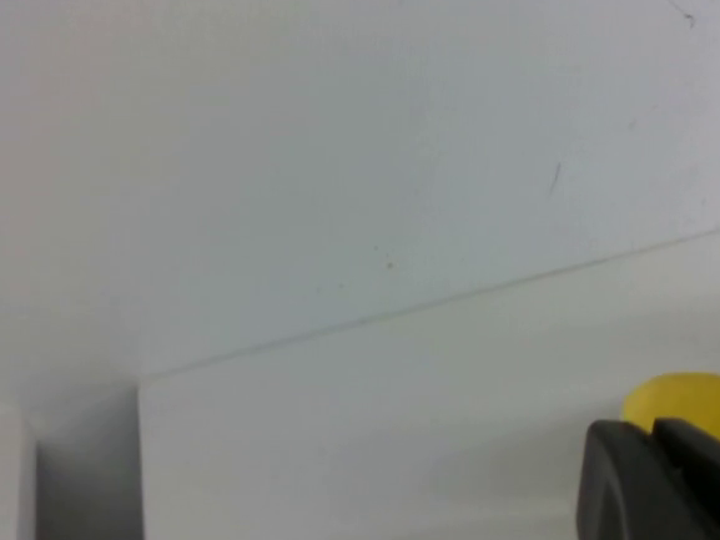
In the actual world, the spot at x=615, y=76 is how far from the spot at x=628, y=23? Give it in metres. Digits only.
0.040
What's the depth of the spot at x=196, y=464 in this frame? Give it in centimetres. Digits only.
53.0
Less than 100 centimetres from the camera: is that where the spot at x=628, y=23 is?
yep
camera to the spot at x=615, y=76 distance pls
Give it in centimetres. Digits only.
60.0
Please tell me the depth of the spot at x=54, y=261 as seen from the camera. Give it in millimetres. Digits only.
545
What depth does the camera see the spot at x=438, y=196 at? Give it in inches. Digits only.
24.0
